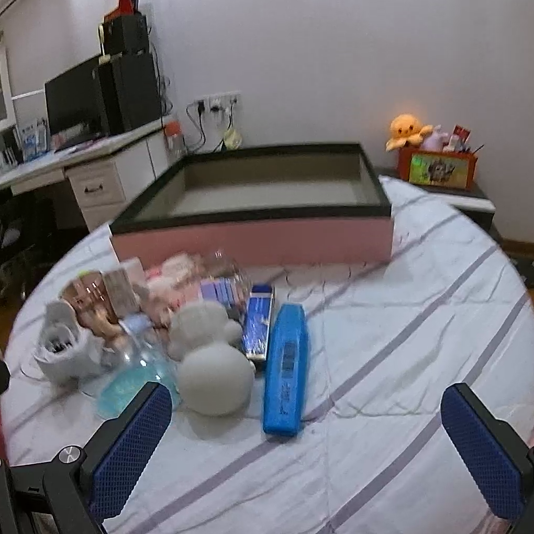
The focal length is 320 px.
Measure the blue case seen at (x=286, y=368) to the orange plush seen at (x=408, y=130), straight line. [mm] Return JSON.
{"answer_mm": 1255}
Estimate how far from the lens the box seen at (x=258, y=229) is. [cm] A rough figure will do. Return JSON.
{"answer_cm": 28}
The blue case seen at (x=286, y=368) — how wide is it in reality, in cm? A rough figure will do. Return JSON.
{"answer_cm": 3}
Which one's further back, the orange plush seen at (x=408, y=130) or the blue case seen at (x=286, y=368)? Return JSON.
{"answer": "orange plush"}
